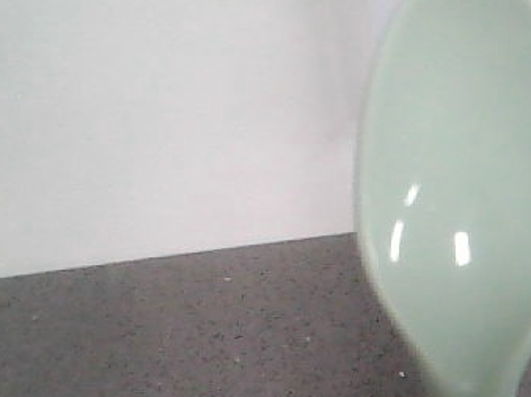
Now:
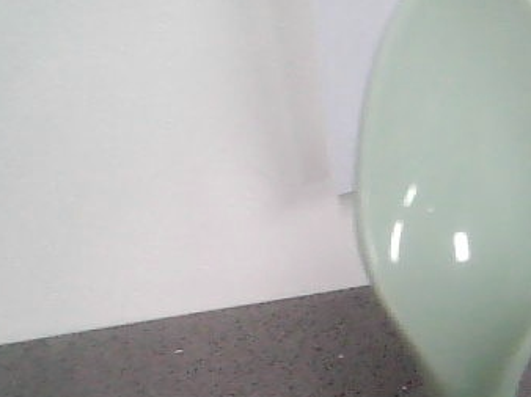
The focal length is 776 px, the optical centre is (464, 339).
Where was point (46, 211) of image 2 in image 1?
[113, 138]
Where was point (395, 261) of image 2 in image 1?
moved
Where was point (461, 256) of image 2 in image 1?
moved
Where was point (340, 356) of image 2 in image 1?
hidden
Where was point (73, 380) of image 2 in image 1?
[130, 301]
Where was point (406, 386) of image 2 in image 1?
hidden
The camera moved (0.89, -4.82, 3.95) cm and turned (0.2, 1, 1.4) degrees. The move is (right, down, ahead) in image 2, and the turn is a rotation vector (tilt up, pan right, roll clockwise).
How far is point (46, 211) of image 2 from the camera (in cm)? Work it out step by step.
In image 1: (113, 138)
Lens distortion: small
Without the rotation = (113, 138) rotated by (-0.2, -1, -1.4) degrees = (92, 148)
Shift in y = 148 - 211 = -63 px
Pixels from centre = 148 - 339 = -191 px
Depth = (focal length * move down - pixels from centre * move ahead) / shift = (776 * (-4.82) - (-191) * 3.95) / (-63) = (-3740.32 - (-754.45)) / (-63) = -2985.87 / (-63) = 47.4 cm
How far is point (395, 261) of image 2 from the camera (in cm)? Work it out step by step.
In image 1: it moved, so can't triangulate
Estimated depth: about 12.1 cm
